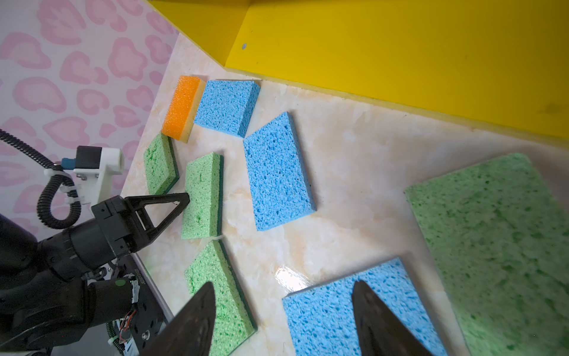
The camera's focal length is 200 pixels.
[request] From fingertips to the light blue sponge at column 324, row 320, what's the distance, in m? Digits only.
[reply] 0.112
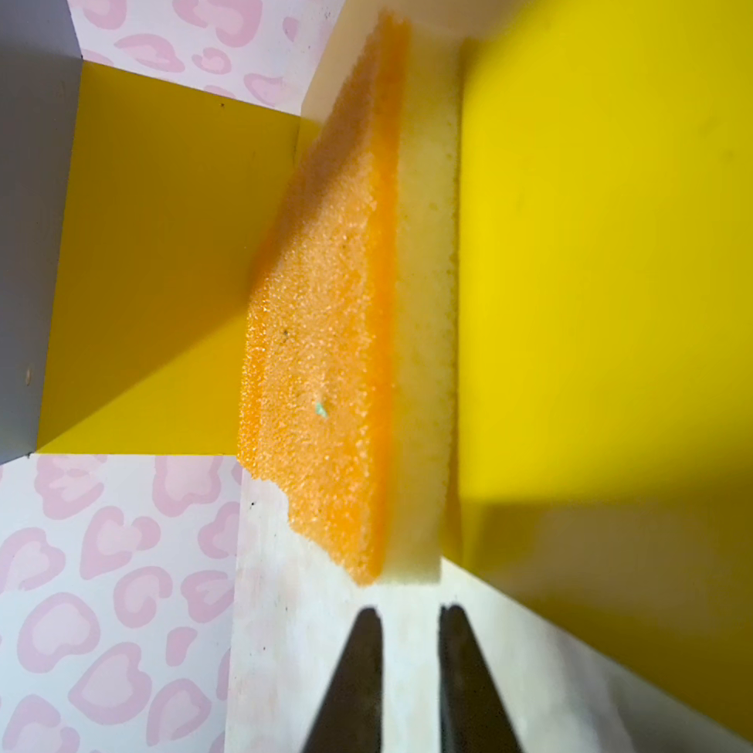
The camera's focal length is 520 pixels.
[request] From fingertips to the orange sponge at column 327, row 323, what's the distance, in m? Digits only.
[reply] 0.073
